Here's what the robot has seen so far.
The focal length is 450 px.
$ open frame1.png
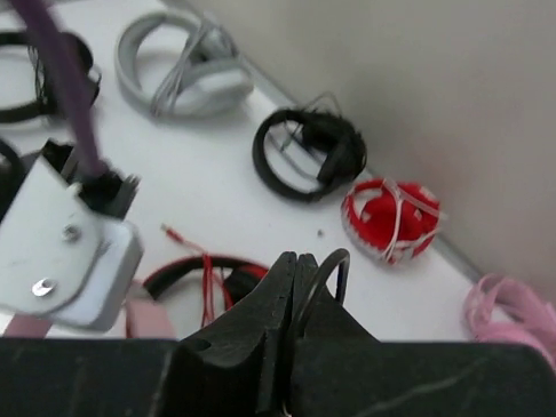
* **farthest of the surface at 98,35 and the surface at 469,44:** the surface at 98,35
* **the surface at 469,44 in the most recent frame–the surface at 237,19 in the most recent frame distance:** 43.5 cm
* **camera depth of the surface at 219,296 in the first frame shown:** 55.5 cm
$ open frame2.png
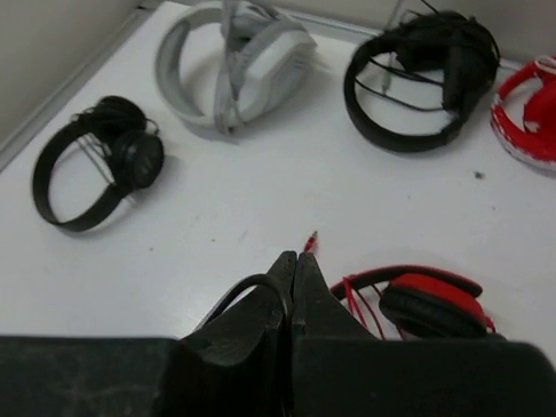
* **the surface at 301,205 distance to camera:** 49.8 cm
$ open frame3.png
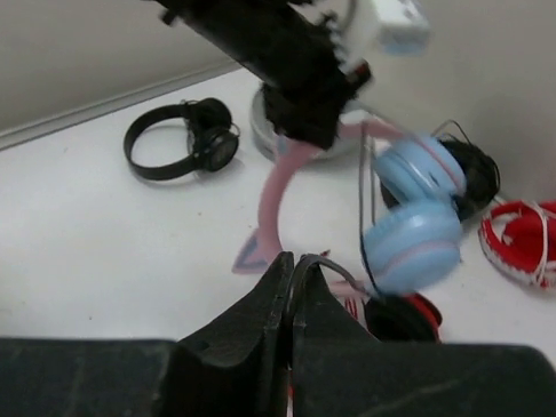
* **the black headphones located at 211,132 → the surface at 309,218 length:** 18.8 cm
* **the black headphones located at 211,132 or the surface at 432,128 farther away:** the surface at 432,128
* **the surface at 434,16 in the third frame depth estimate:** 67.9 cm
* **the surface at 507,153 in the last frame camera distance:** 68.7 cm
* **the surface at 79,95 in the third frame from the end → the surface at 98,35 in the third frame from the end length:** 70.6 cm
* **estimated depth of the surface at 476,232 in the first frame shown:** 70.6 cm
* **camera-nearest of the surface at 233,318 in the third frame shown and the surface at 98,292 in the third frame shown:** the surface at 233,318 in the third frame shown
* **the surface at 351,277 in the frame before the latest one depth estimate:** 39.6 cm
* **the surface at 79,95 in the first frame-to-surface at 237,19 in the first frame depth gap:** 70.1 cm
